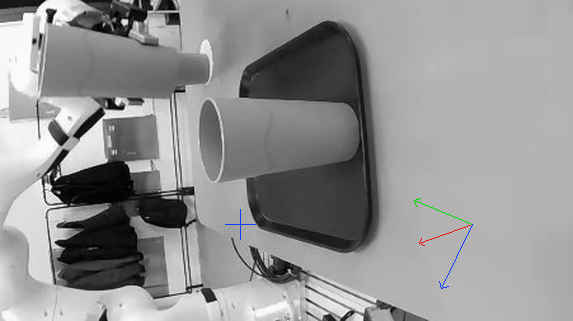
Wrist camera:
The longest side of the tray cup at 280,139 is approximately 17.3 cm.
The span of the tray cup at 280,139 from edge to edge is 7.4 cm.
